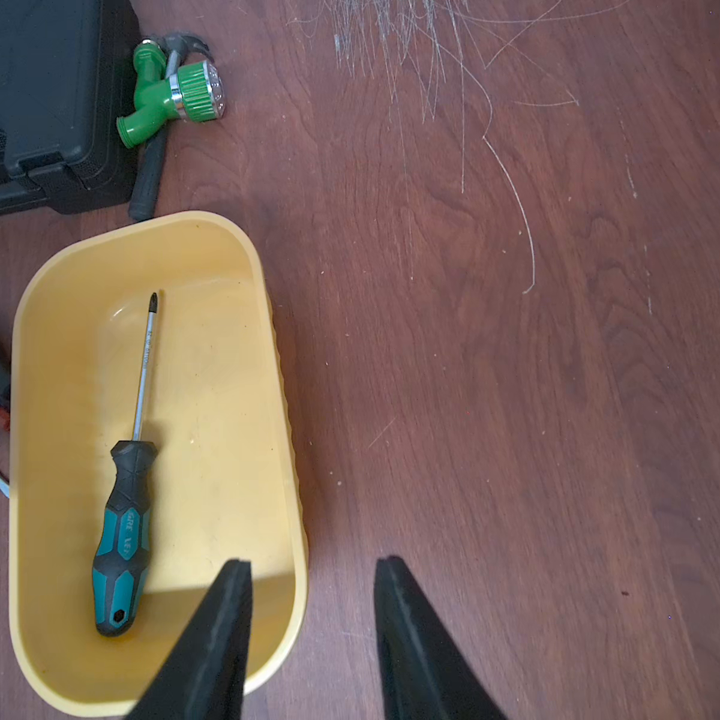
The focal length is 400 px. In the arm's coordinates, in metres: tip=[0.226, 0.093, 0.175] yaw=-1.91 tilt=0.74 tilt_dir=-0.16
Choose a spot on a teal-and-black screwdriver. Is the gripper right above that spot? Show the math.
Teal-and-black screwdriver: at (121, 561)
Spot straight below the gripper: (363, 512)
Offset right in the picture ≈ -0.146 m
Offset up in the picture ≈ -0.027 m
Picture right, in the arm's axes = (cos(yaw), sin(yaw)) = (cos(-1.91), sin(-1.91)) = (-0.333, -0.943)
Picture up, in the arm's axes = (-sin(yaw), cos(yaw)) = (0.943, -0.333)
Move = offset right × picture right + offset up × picture up = -0.146 × (-0.333, -0.943) + (-0.027) × (0.943, -0.333) = (0.023, 0.147) m
New position = tip + move = (0.226, 0.093) + (0.023, 0.147) = (0.249, 0.240) m
Distance to move = √(0.023² + 0.147²) = 0.149 m
Lined up (within 0.02 m)? 0.149 ≥ 0.02, so no
